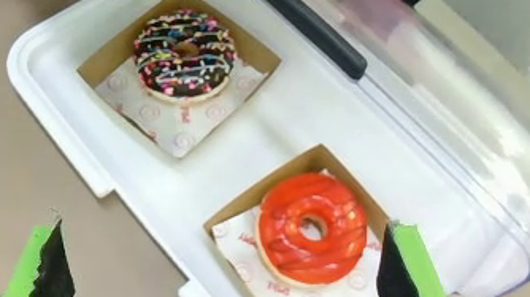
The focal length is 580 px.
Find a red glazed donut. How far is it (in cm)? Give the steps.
Pixel: (311, 197)
Edges: (257, 228), (367, 228)
Apparent size = 367 - 257 = 110 px
Physical size ≈ 9.0 cm
Distance from the camera = focal length · physical size / apparent size = 580 · 9.0 / 110 = 47.5 cm
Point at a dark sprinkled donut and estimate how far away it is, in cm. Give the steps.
Pixel: (184, 51)
Edges: (136, 65), (234, 45)
Apparent size = √((234 - 136)² + (65 - 45)²) = 100 px
Physical size ≈ 9.1 cm
Distance from the camera = focal length · physical size / apparent size = 580 · 9.1 / 100 = 52.8 cm
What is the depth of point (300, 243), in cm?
43.8
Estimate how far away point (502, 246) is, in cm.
46.5
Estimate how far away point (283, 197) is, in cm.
45.5
